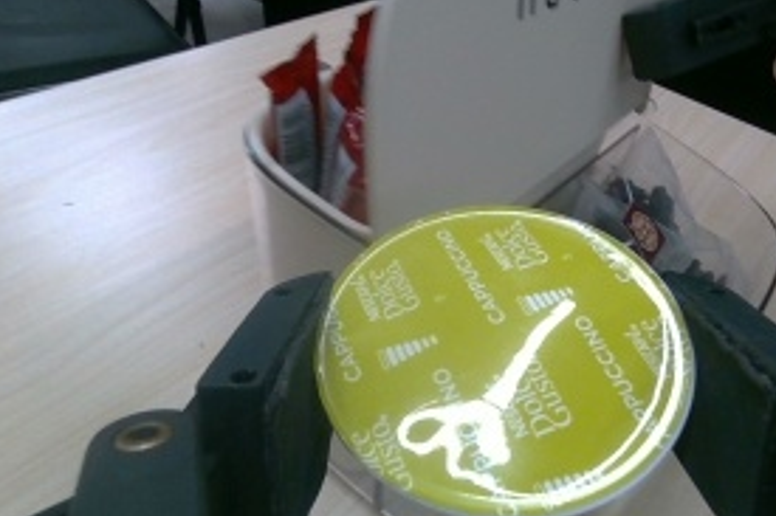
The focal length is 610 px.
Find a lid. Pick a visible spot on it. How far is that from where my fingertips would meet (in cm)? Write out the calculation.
Where the fingertips would meet: at (487, 320), depth ≈ 11.4 cm
Lid: at (503, 367), depth ≈ 8.1 cm
Ahead = object depth - fingertip depth = 8.1 - 11.4 = -3.3 cm
Right of the fingertips ≈ -0.1 cm
Down from the fingertips ≈ 0.4 cm
Straight-line distance = sqrt(ahead^2 + right^2 + down^2) = sqrt((-3.3)^2 + (-0.1)^2 + 0.4^2) = 3.3 cm
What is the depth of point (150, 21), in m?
1.071
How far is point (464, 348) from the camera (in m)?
0.083
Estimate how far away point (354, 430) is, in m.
0.078
